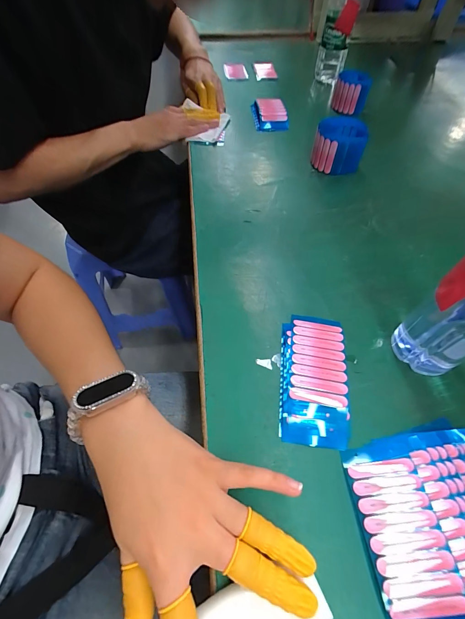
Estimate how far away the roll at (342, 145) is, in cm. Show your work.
Opposite edges: (338, 115), (338, 175)
Actual size ≈ 9.8 cm
Size in pixels = 175 − 115 = 60 px
Focal length ≈ 290 px
Depth = focal length × actual size ÷ size in pixels = 290 × 9.8 ÷ 60 = 47.4 cm
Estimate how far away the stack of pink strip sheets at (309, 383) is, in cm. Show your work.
Opposite edges: (313, 317), (312, 447)
Actual size ≈ 12.6 cm
Size in pixels = √((313 − 312)² + (447 − 317)²) = 130 px
Depth = focal length × actual size ÷ size in pixels = 290 × 12.6 ÷ 130 = 28.1 cm
